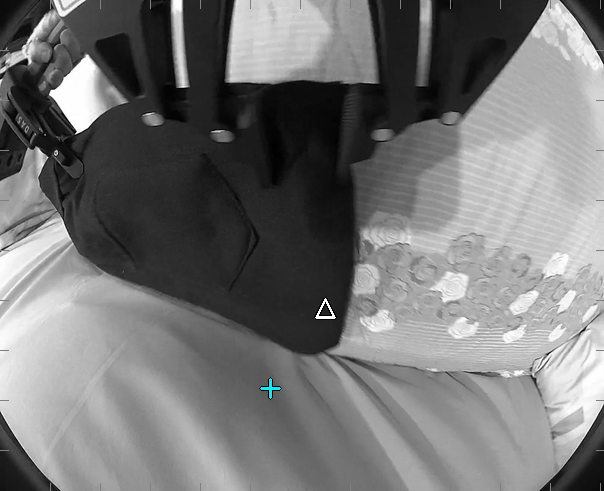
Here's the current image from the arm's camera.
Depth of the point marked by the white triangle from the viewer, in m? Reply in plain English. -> Depth: 0.190 m.
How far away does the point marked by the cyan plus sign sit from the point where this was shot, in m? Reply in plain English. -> It's roughly 0.184 m from the lens.
